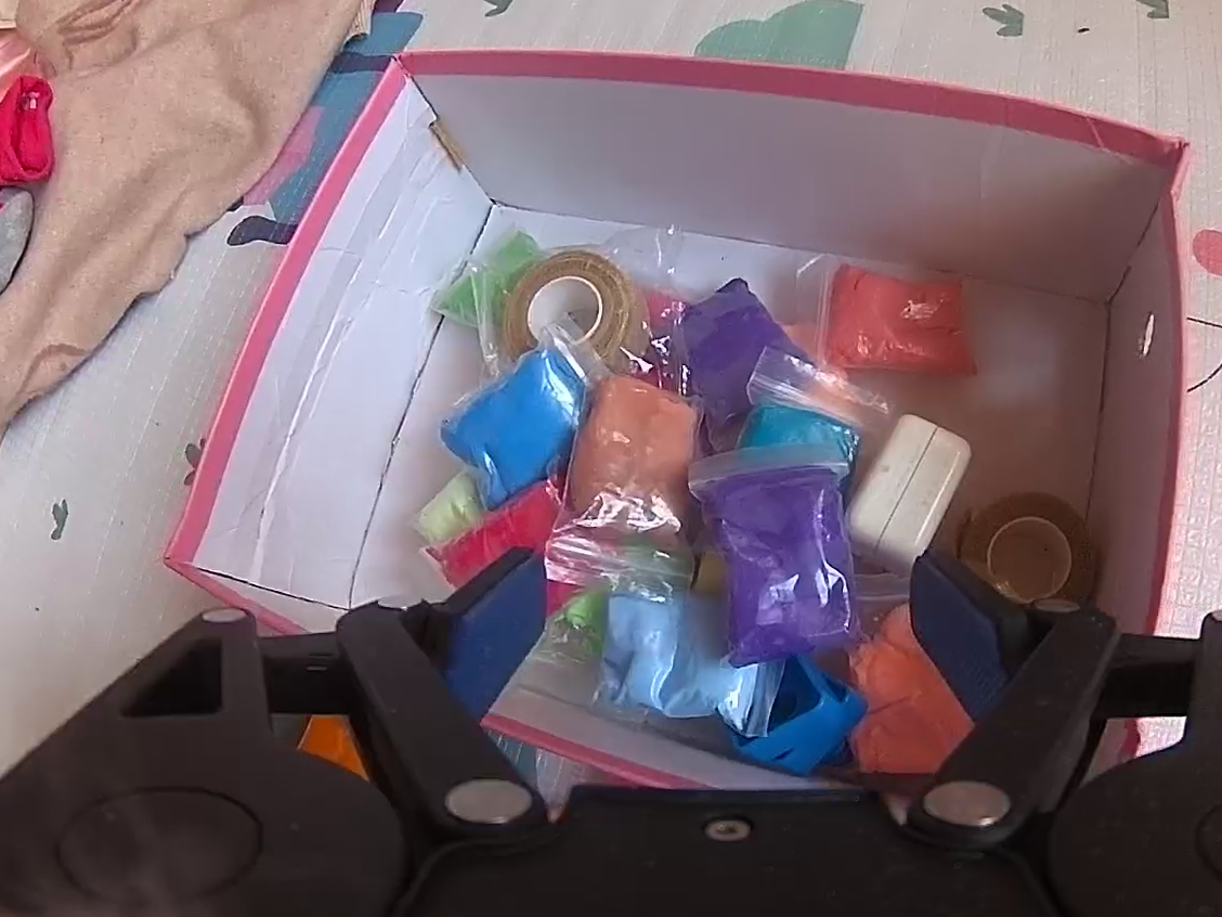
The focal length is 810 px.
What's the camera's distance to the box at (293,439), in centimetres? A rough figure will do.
27 cm
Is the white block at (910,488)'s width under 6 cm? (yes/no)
yes
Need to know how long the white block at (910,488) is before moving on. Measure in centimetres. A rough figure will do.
5 cm
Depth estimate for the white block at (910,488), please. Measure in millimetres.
242 mm
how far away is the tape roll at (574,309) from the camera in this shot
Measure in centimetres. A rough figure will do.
29 cm
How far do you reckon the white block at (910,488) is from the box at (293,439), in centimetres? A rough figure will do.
22 cm
